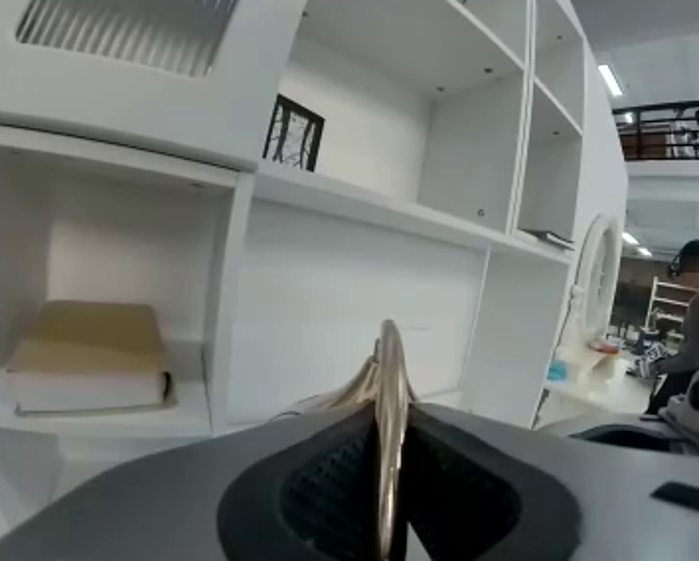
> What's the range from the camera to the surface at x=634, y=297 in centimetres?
404.2 cm from the camera.
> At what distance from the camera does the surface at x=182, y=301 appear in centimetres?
45.3 cm from the camera.
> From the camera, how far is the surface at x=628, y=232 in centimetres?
The camera is 360.7 cm from the surface at x=628, y=232.
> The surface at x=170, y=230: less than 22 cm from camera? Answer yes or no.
no
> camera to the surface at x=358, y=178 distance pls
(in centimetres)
55.1 cm.
